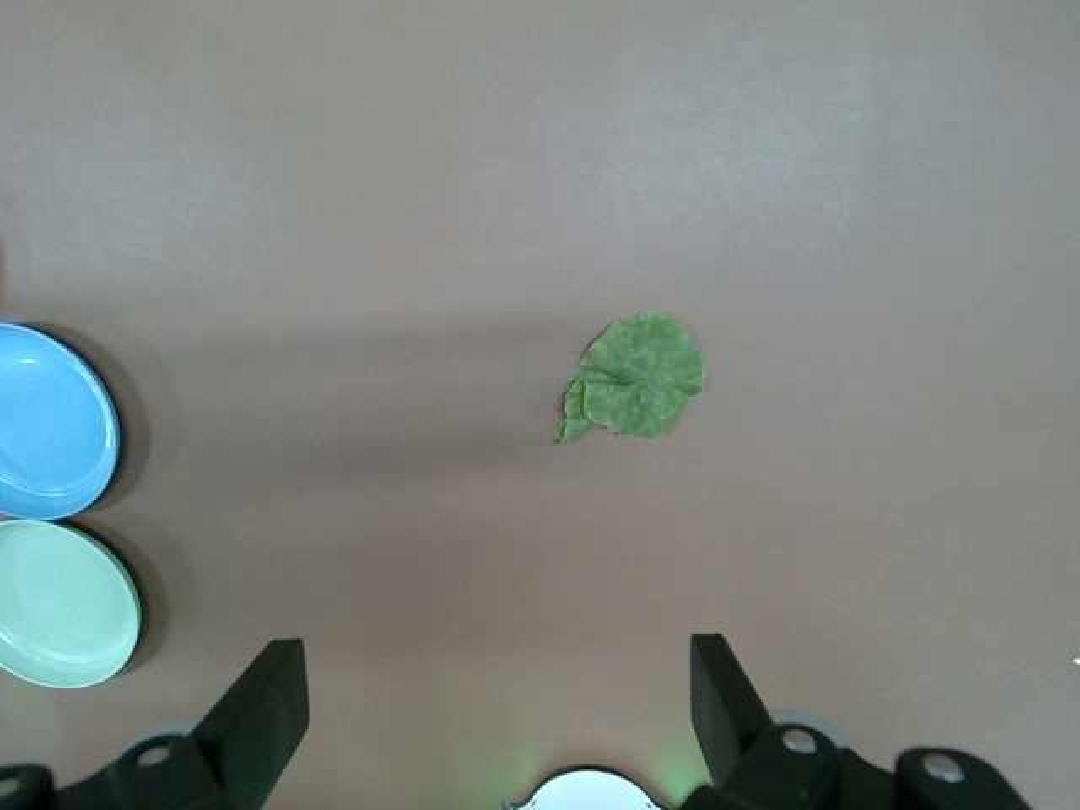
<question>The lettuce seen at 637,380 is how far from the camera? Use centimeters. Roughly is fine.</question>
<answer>58</answer>
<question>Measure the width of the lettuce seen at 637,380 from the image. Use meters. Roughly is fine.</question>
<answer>0.12</answer>
